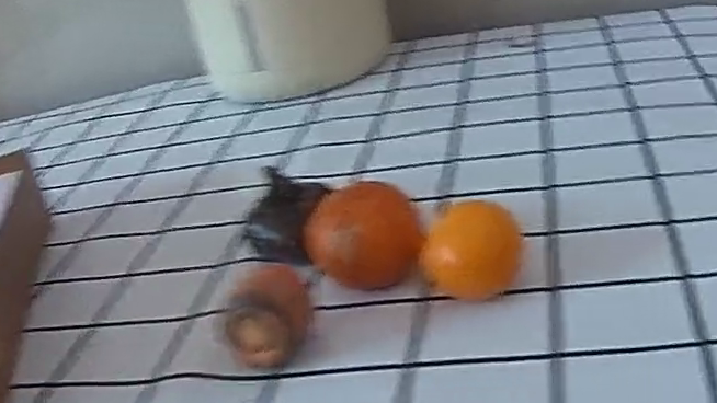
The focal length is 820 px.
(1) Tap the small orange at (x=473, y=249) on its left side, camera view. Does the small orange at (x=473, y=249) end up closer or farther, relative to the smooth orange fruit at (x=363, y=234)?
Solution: farther
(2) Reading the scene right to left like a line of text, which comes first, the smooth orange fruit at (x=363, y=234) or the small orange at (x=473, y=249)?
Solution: the small orange
